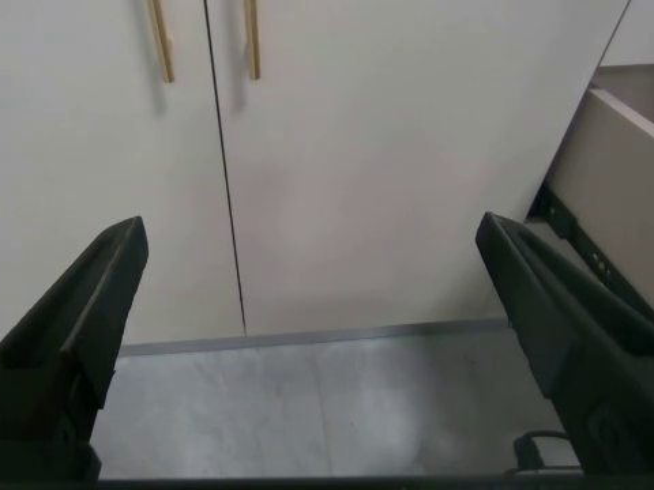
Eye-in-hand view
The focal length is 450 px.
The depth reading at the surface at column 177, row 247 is 60cm.
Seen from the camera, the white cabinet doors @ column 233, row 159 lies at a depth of 52cm.
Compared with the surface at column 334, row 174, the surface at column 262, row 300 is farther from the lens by 15cm.
